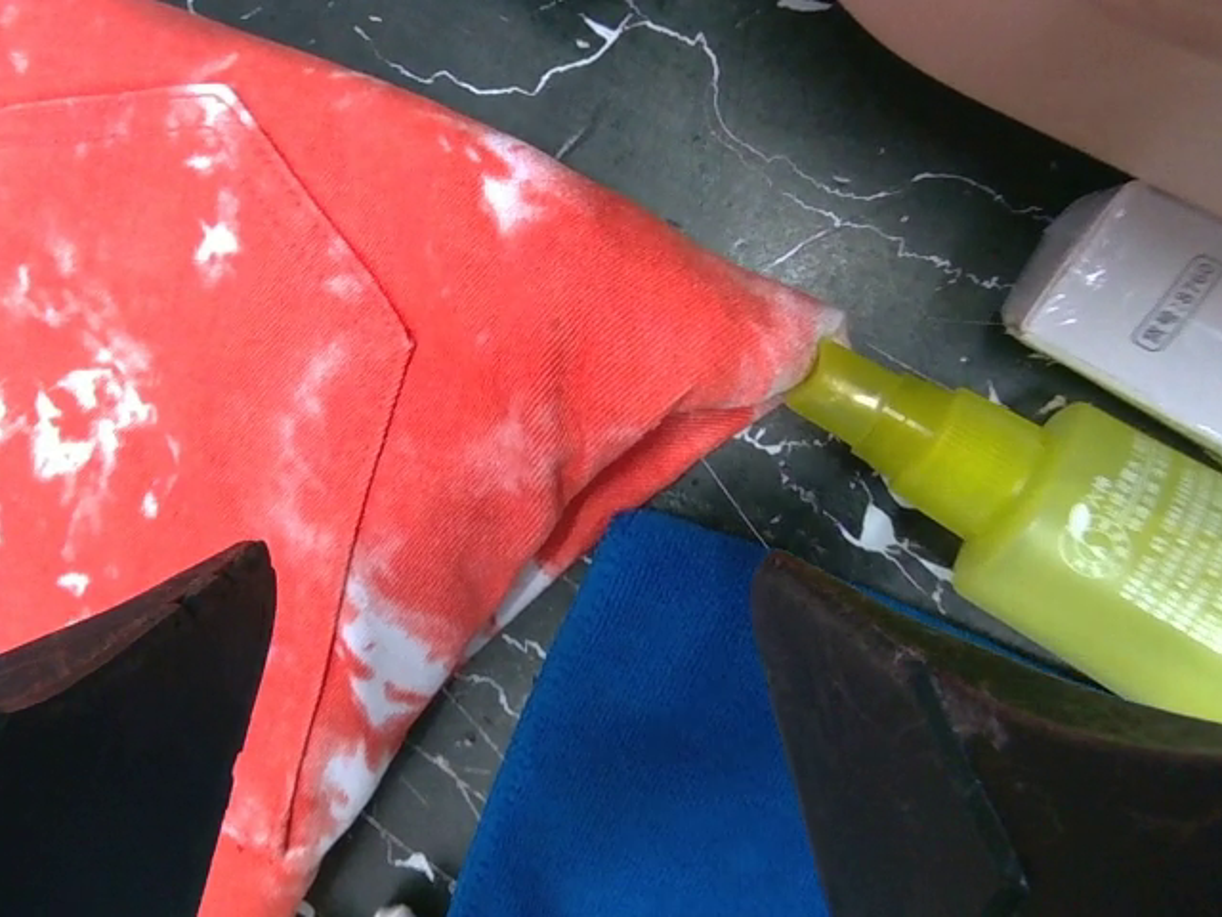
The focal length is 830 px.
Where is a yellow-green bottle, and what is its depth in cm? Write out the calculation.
Position in the image: (1142, 574)
Edges: (1033, 641), (1134, 429)
Apparent size = √((1134 − 1033)² + (641 − 429)²) = 235 px
Actual size ≈ 3.9 cm
Depth = focal length × actual size ÷ apparent size = 830 × 3.9 ÷ 235 = 13.8 cm
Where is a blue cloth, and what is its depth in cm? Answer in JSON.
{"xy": [646, 765], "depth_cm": 18.0}
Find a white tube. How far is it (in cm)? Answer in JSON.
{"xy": [1200, 325], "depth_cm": 12.2}
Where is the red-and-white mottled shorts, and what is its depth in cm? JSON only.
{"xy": [111, 383], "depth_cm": 20.3}
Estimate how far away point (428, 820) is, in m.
0.217
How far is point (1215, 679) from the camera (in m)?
0.127
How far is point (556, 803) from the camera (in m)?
0.187
